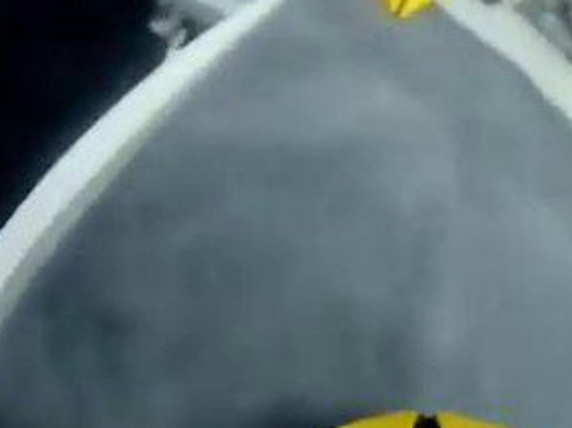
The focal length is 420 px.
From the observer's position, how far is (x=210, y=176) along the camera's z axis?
13.9 centimetres

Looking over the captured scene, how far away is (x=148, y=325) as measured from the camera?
10.6cm

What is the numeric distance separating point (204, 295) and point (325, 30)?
0.168 metres

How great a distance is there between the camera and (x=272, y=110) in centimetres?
17.0

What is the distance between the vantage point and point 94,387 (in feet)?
0.302

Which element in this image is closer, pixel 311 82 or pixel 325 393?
pixel 325 393

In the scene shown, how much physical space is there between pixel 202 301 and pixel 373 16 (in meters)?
0.226

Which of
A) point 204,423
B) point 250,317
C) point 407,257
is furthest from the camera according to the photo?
point 407,257

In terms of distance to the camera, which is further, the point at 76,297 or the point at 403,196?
the point at 403,196

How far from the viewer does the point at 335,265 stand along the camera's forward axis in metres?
0.140

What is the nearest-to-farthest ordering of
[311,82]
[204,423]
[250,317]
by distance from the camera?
[204,423] < [250,317] < [311,82]

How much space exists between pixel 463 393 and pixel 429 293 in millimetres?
39

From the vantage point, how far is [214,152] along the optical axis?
146 mm

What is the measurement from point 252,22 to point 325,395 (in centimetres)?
17.3

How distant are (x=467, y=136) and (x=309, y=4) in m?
0.123

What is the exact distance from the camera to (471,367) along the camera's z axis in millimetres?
135

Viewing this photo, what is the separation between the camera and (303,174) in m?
0.156

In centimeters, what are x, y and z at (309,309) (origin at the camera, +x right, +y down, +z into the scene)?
(0.7, 2.9, 12.7)

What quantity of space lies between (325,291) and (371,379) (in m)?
0.031

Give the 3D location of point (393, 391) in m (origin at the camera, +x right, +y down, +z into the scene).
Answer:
(0.031, 0.055, 0.120)

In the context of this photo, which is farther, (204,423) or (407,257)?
(407,257)

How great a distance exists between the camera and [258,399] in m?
0.106

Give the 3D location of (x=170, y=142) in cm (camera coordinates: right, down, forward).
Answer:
(-4.1, -2.4, 14.1)
